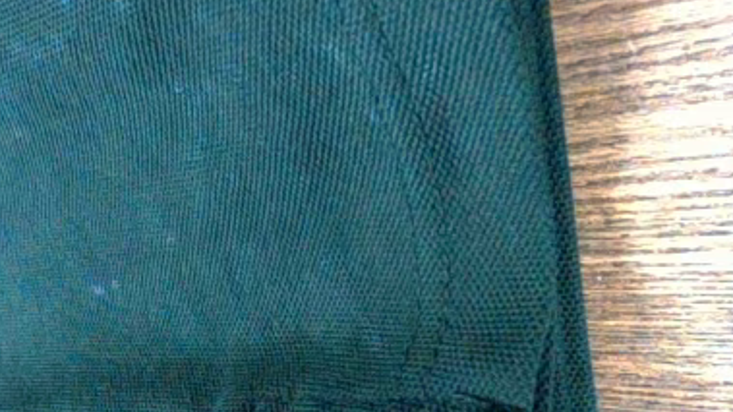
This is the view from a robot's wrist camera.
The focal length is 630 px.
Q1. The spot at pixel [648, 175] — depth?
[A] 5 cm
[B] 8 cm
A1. B

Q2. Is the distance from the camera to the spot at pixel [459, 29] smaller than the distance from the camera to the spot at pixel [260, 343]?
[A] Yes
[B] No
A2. A

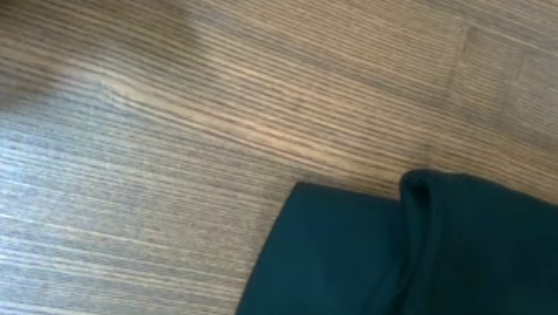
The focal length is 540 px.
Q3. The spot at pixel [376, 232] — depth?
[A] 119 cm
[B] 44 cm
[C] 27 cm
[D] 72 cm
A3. C

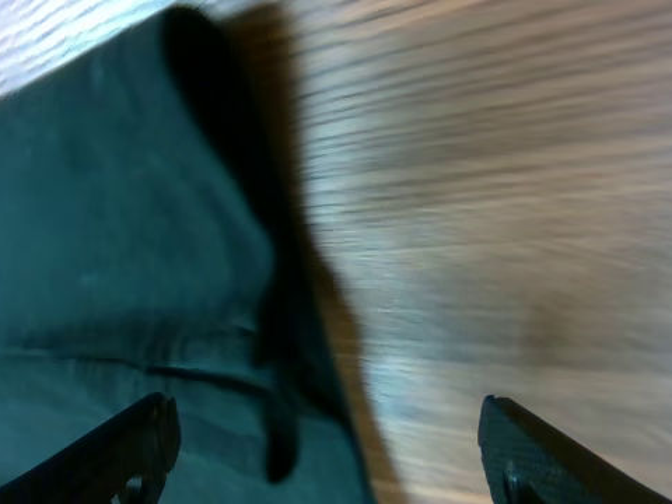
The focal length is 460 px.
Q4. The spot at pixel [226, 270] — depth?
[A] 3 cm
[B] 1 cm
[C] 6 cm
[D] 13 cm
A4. D

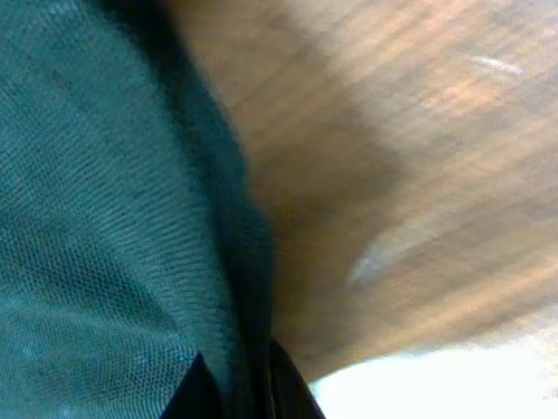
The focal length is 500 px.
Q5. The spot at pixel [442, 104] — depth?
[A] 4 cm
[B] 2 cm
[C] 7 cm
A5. C

